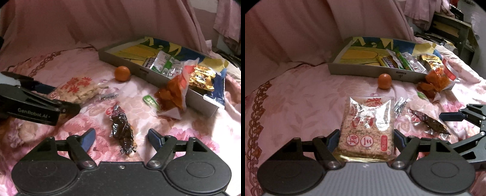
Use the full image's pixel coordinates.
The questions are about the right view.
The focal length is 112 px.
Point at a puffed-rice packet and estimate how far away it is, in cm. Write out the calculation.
Position in the image: (367, 123)
Endpoints: (340, 128), (393, 129)
Apparent span = √((393 − 340)² + (129 − 128)²) = 53 px
Real span ≈ 7.0 cm
Distance = focal length × real span ÷ apparent span = 112 × 7.0 ÷ 53 = 14.8 cm
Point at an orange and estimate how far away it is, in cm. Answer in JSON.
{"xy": [384, 81], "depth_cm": 22.1}
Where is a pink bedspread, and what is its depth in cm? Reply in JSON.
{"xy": [297, 98], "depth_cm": 19.8}
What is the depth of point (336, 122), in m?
0.171
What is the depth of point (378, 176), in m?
0.049
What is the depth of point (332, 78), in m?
0.261
